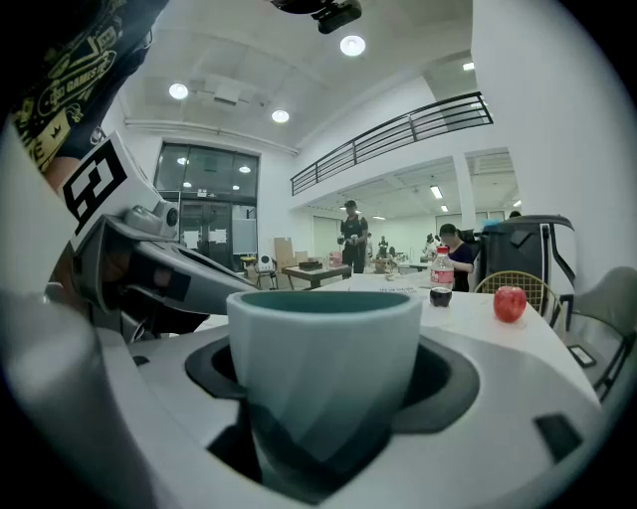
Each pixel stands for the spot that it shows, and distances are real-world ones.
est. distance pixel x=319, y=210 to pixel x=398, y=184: 3.72 metres
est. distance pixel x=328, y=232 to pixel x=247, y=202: 3.78 metres
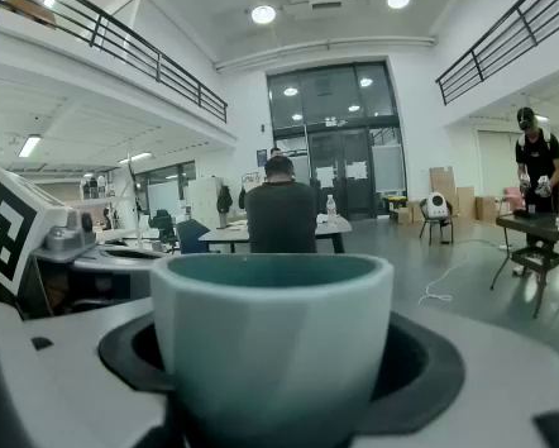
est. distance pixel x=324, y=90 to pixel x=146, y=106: 4.43 metres
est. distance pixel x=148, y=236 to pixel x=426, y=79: 8.07 metres
